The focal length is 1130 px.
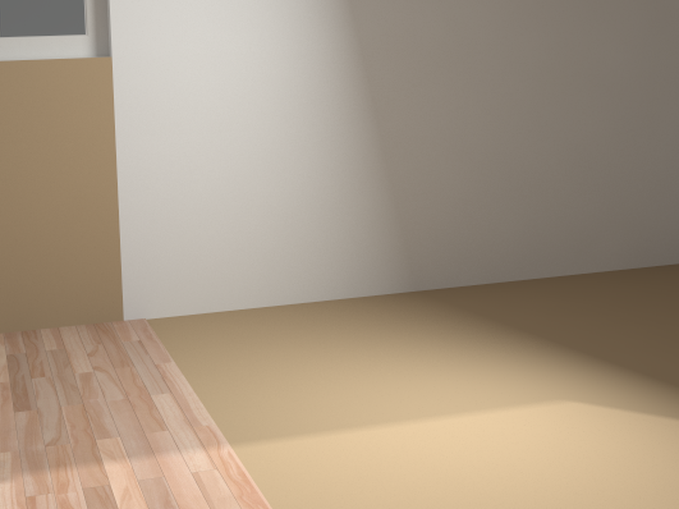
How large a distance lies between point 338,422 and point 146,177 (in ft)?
6.42

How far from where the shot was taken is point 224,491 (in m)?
3.53

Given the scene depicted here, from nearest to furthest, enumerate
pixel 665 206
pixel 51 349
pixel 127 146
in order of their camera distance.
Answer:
1. pixel 51 349
2. pixel 127 146
3. pixel 665 206

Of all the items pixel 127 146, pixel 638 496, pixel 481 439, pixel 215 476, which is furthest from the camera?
pixel 127 146

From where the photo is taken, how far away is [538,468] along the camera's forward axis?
3659 mm

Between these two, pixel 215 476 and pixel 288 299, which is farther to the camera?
pixel 288 299

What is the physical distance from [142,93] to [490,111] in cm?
188

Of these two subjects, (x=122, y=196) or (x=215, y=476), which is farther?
(x=122, y=196)

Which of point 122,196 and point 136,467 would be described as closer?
point 136,467

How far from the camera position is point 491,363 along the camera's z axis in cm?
477

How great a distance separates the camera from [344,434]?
400 cm

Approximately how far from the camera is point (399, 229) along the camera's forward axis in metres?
6.01

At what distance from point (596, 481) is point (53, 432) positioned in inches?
73.7

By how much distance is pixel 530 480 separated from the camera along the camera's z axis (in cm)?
357

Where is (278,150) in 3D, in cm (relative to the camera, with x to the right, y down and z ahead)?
(-31, -53, 572)

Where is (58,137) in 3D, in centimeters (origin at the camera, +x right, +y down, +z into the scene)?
(-135, -56, 536)

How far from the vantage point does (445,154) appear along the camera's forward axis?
602cm

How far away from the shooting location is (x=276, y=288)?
5.85 m

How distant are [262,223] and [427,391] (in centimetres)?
166

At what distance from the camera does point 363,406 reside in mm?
4287

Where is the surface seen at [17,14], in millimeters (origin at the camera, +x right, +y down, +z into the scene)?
(-1555, -1151, 5295)

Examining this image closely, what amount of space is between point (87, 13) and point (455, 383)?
252cm

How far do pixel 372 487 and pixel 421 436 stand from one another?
46 cm
